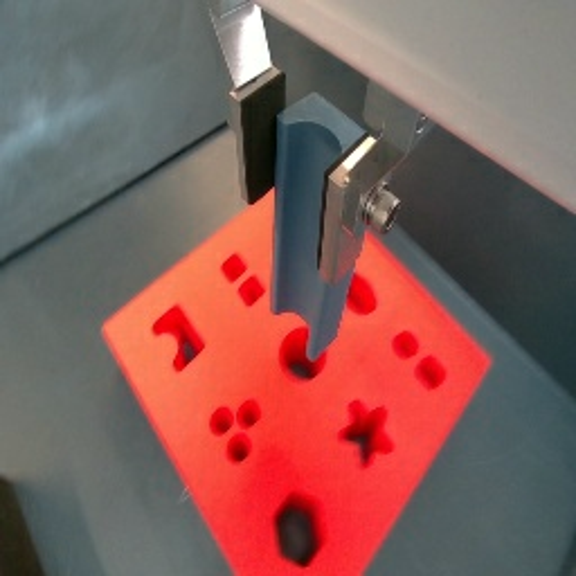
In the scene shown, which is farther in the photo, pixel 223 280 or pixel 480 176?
pixel 480 176

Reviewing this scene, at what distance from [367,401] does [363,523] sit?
0.065 meters

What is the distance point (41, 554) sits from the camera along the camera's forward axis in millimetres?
258

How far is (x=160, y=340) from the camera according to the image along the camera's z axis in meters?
0.282

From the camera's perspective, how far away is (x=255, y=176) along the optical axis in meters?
0.151

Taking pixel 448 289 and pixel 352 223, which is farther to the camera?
pixel 448 289

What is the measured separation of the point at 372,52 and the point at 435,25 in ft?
0.046

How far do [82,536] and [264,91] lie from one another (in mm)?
278

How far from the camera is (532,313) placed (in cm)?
33.6

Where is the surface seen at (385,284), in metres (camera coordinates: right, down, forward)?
(0.094, -0.002, 0.316)

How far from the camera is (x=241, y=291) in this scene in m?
0.310

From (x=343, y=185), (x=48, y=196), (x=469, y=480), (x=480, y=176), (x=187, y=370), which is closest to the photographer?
(x=343, y=185)

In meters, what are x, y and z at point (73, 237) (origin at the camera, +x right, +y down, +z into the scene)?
(-0.229, -0.042, 0.382)

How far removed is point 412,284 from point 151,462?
0.254 m

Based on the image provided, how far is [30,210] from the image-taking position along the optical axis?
1.205 ft

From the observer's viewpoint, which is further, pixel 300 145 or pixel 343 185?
pixel 300 145

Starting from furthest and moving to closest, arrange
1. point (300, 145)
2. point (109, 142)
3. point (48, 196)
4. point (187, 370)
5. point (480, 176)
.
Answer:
1. point (109, 142)
2. point (48, 196)
3. point (480, 176)
4. point (187, 370)
5. point (300, 145)

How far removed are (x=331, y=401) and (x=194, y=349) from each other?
12.4 centimetres

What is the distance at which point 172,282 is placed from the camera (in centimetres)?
30.6

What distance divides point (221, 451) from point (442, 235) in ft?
0.933

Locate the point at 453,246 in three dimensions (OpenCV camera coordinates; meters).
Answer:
(0.184, -0.033, 0.373)

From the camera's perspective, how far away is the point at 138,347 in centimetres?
27.8

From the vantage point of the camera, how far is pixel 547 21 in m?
0.054
